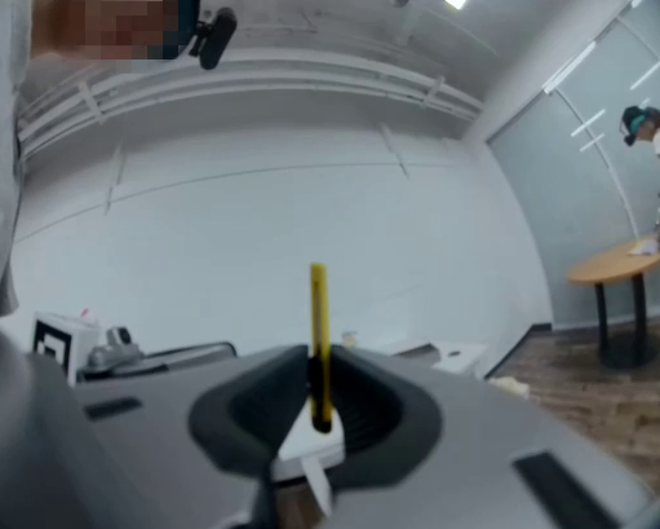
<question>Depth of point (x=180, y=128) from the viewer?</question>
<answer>Around 1.19 metres.</answer>
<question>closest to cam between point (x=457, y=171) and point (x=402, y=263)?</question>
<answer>Point (x=402, y=263).</answer>
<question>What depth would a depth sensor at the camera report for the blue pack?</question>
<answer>No blue pack in view.</answer>
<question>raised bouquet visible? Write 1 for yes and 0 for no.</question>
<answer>0</answer>
